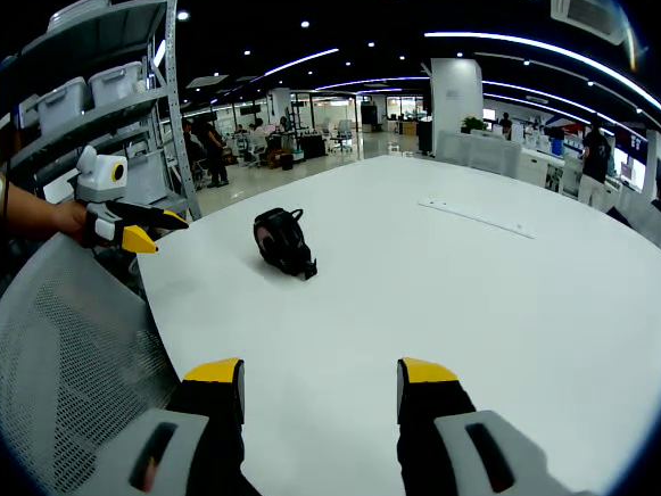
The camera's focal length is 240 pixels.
### Compare the surface at (482, 397) with the surface at (406, 143): which one is closer to the camera?
the surface at (482, 397)

### What's the straight distance from the surface at (207, 287) over to the surface at (397, 83) (millimetres)?
approx. 6408 mm

### Of the surface at (207, 287) and the surface at (451, 175), which is a longer way from the camera?
the surface at (451, 175)

### Compute the depth of the surface at (397, 83) in camera coordinates. Give it in millimetres.
approx. 4828 mm

### Would you say the surface at (415, 129) or the surface at (449, 323) is farther from the camera?
the surface at (415, 129)

